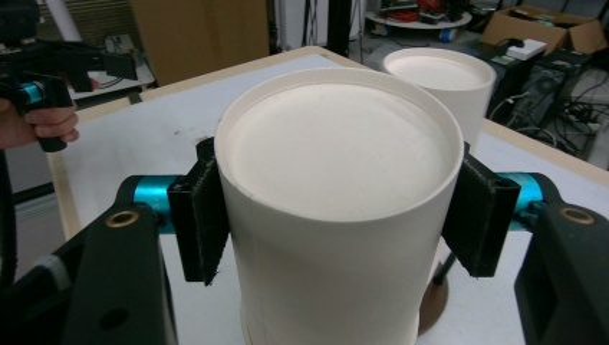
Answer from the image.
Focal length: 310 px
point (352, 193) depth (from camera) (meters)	0.074
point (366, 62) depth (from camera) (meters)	2.483
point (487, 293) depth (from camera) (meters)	0.267
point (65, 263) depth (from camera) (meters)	0.067
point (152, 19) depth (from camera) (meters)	1.649
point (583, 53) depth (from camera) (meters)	1.496
